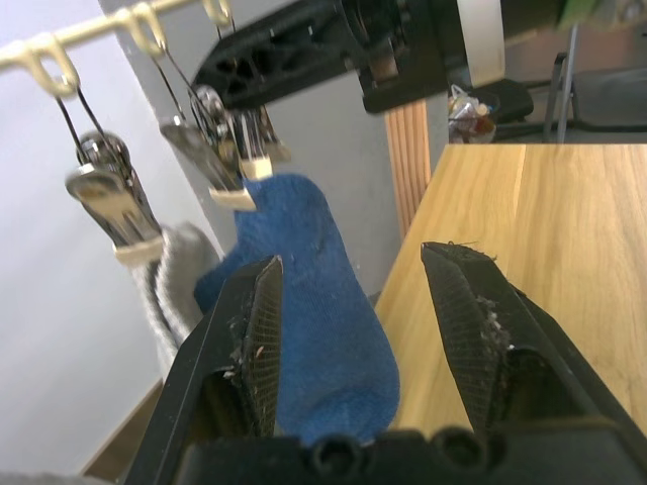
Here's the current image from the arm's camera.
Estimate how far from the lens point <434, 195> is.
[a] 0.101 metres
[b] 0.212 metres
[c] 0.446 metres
c
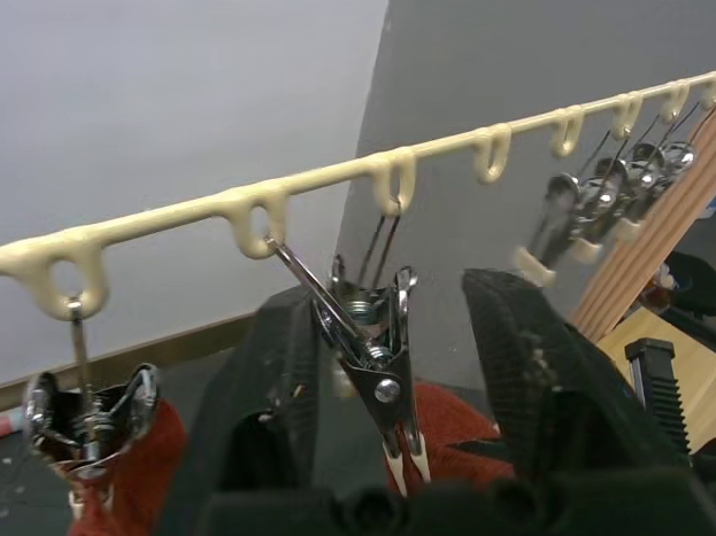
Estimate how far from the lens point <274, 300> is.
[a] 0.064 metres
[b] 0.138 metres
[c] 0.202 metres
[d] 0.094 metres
d
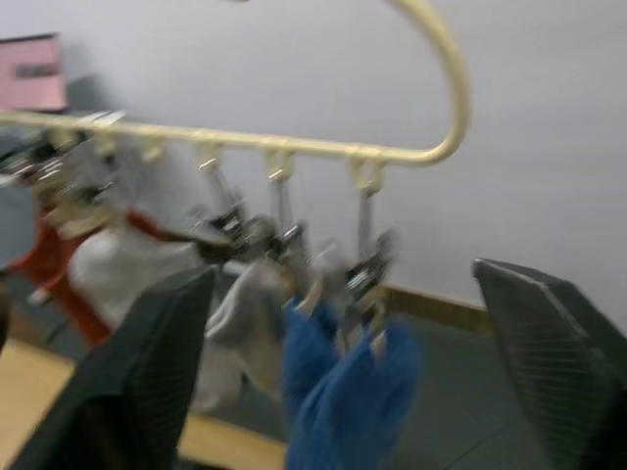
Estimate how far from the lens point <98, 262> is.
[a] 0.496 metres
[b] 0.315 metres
b
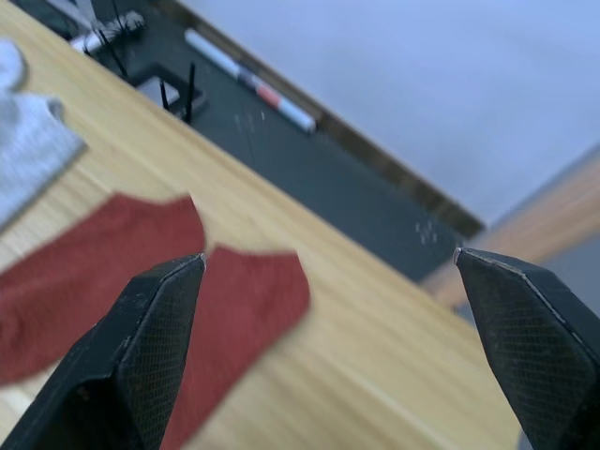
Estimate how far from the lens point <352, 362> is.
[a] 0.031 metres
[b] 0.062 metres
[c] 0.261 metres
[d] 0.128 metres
c
